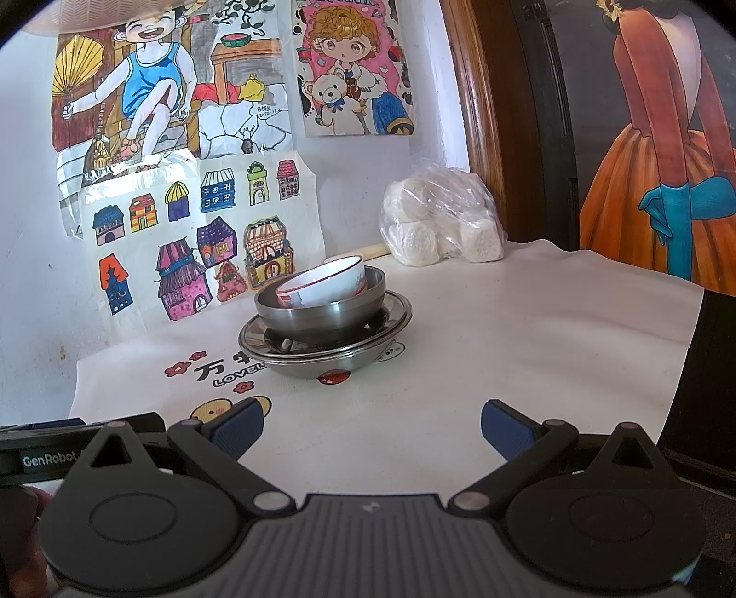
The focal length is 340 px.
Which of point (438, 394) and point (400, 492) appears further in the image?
point (438, 394)

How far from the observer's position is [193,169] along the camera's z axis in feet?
1.321

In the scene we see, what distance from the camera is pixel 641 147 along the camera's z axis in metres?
0.499

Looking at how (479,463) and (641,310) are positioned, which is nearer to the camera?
(479,463)

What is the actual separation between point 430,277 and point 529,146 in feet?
1.609

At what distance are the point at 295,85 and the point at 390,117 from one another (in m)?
0.209

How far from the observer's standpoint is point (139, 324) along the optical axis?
0.407 m

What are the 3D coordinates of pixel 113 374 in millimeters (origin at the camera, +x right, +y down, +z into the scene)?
(-313, 68, 323)

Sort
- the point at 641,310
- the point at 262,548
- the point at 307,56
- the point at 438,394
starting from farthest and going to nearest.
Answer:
the point at 307,56, the point at 641,310, the point at 438,394, the point at 262,548

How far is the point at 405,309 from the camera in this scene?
30.7 centimetres

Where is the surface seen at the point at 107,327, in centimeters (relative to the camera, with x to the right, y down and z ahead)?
(-37.3, 1.2, 37.6)

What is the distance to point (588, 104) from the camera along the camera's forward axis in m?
0.552

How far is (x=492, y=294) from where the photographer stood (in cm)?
40.0

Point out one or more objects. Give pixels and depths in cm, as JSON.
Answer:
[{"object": "white ceramic bowl", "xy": [322, 285], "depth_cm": 28.4}, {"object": "steel bowl", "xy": [322, 311], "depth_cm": 28.0}]

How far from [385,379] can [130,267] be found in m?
0.383

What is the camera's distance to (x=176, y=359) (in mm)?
348

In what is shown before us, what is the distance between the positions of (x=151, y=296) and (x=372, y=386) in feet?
1.177

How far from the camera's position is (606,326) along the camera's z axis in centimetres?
27.8
